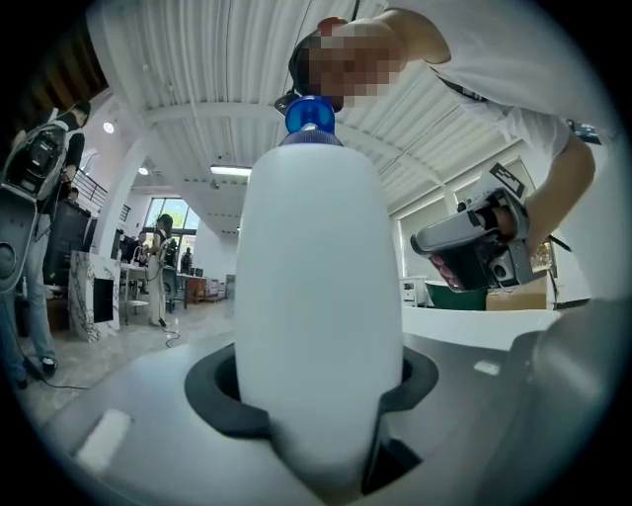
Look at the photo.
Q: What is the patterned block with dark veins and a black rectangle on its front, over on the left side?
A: It looks like a white marble-patterned stand or counter.
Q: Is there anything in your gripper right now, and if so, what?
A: Yes, a white bottle with a blue top is between the dark jaws.
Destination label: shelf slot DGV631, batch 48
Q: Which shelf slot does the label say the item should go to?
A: Slot DGV631
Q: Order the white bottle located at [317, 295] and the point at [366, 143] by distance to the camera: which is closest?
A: The white bottle located at [317, 295], I think.
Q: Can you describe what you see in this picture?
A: A white bottle with a blue top stands close to the camera between dark gripper jaws, while a person in a white shirt leans over holding a grey device and other people stand around a bright room with a white ceiling.
